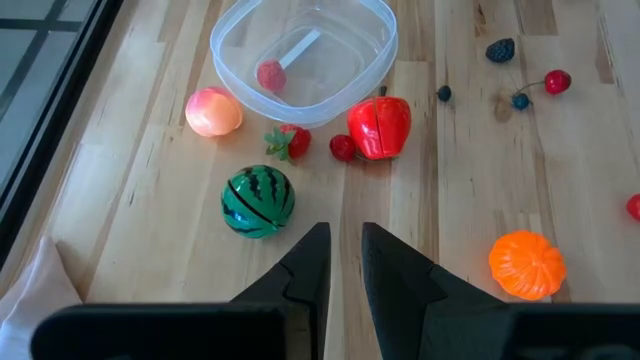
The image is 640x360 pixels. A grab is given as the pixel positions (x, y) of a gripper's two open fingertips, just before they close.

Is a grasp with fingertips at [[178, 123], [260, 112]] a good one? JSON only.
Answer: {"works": true}

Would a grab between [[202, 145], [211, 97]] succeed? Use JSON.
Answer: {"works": true}

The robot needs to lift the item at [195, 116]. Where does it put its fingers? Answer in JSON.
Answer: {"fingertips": [[186, 142], [247, 96]]}

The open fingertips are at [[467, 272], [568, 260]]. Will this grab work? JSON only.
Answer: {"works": true}

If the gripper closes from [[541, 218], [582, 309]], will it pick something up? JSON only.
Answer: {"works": false, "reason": "slips"}

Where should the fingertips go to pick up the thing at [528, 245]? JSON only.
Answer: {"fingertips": [[498, 224], [538, 311]]}

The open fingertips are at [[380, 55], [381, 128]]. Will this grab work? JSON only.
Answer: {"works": false, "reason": "finger_hits_object"}

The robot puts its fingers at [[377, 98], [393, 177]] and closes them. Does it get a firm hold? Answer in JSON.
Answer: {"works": true}

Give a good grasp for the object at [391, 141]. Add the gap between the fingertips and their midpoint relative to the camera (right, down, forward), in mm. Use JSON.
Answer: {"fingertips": [[330, 135], [426, 136]], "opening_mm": 90, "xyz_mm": [52, -44, 304]}

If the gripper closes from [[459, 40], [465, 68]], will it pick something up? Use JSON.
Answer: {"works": false, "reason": "misses"}

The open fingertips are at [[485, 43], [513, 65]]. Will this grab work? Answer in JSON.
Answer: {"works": true}

